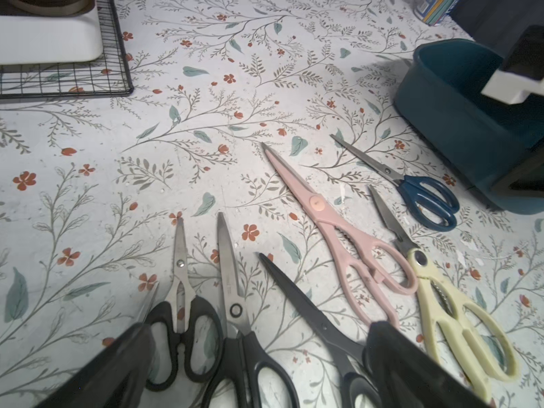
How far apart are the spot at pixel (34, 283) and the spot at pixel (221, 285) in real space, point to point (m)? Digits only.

0.135

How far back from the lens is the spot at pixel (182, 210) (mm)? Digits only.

206

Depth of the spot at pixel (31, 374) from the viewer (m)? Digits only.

0.135

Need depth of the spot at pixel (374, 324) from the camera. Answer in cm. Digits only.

9.5

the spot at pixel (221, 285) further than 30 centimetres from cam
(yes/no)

no

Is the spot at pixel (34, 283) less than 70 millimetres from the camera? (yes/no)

no

